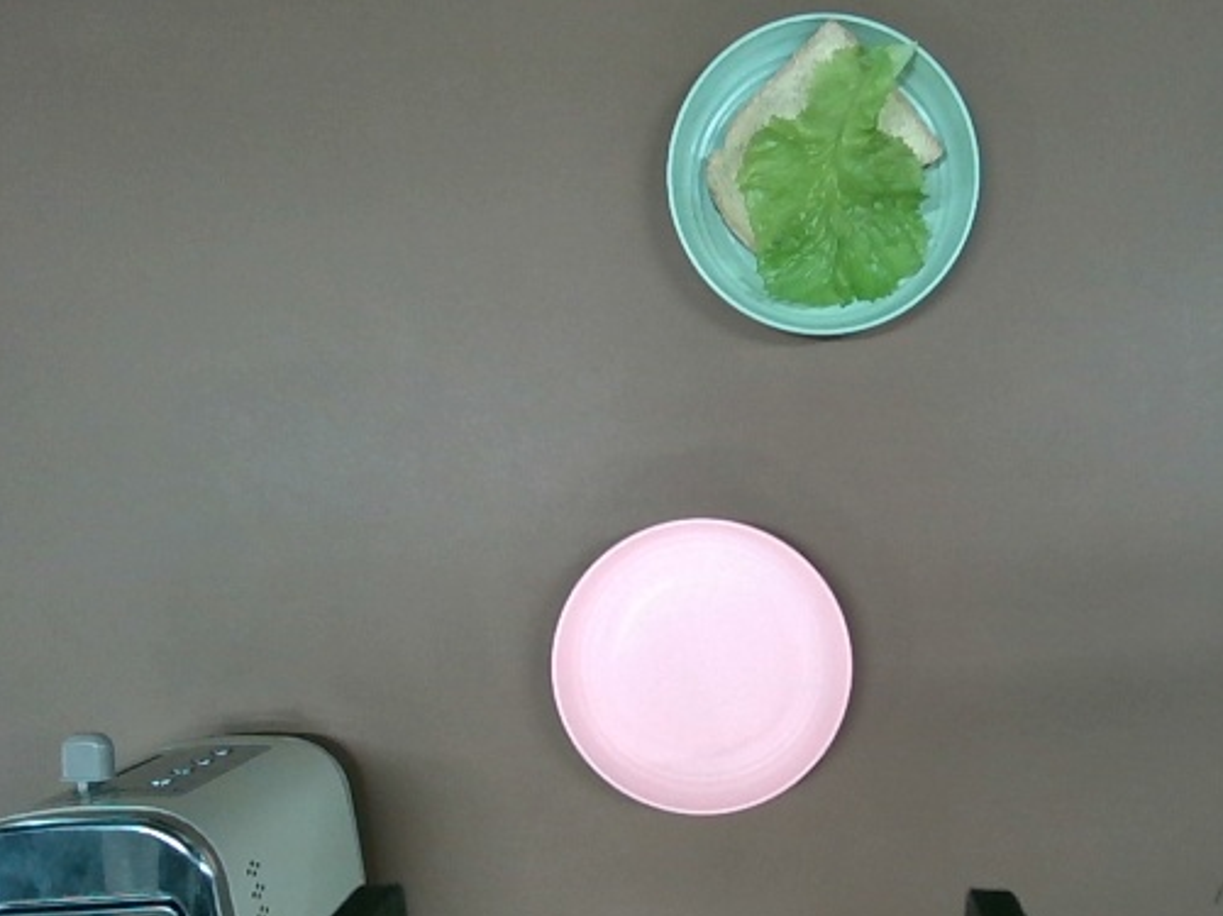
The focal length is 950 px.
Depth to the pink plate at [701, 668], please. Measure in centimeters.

It's 64.1 centimeters away.

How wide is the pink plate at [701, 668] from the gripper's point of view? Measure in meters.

Around 0.199 meters across.

